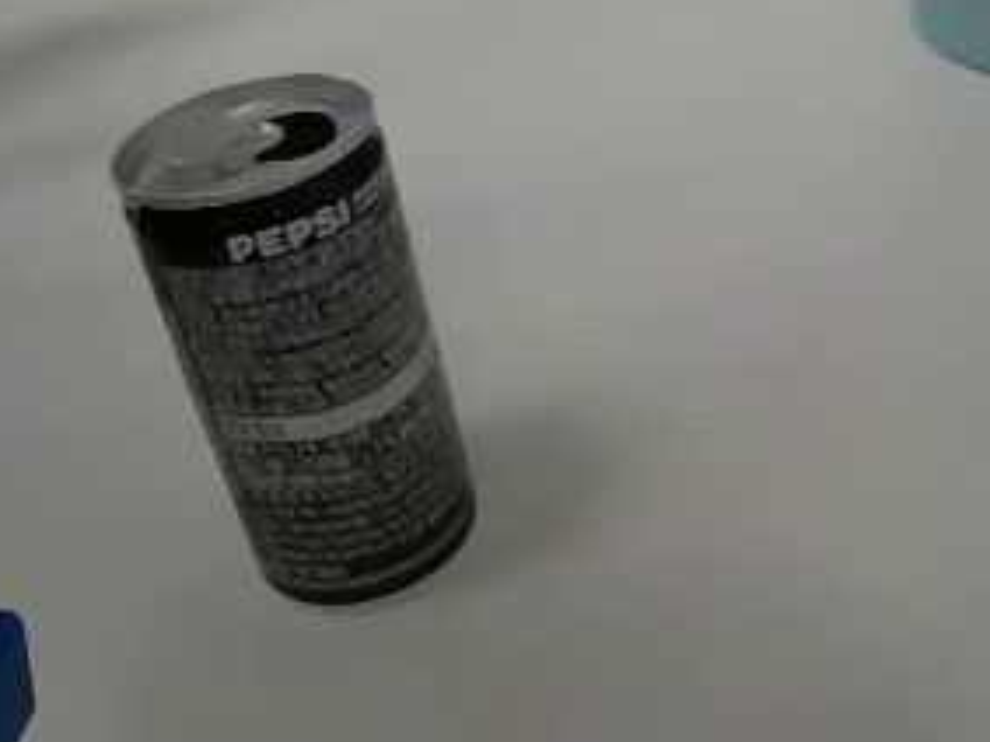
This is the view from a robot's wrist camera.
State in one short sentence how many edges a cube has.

A cube has 12 edges.

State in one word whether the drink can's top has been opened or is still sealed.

Opened

Can you tell how far the can near (299, 344) is from the camera? Roughly is fine. Reply in plain English.

The camera is 26 centimeters from the can near (299, 344).

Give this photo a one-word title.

Pepsi

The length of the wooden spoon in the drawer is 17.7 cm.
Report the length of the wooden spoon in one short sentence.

The wooden spoon is 17.7 cm long.

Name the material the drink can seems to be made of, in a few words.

Thin metal, likely aluminium

